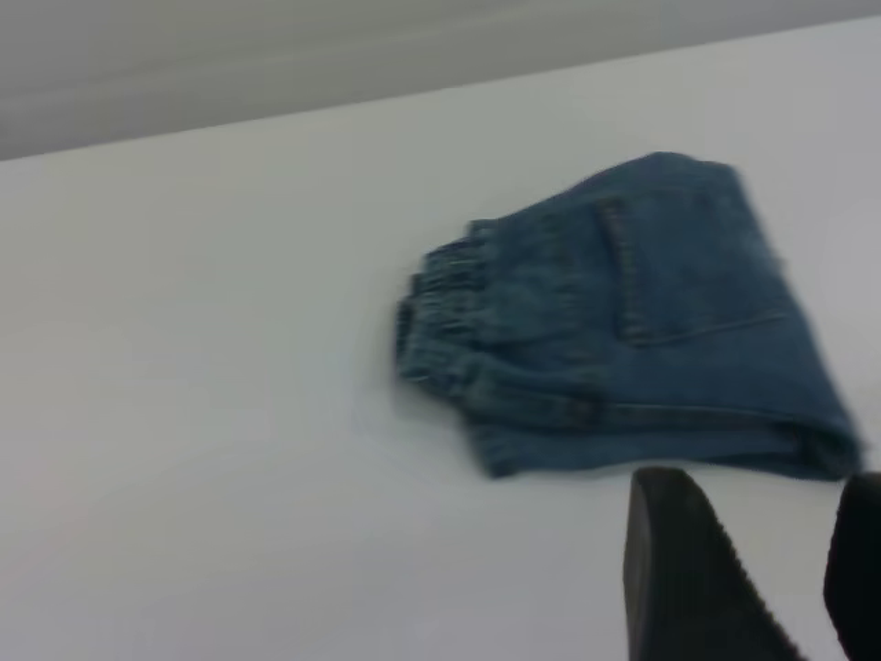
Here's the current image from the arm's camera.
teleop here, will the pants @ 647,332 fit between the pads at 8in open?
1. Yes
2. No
2. No
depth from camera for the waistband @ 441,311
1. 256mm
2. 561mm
2. 561mm
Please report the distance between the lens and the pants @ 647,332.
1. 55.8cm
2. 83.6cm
1. 55.8cm
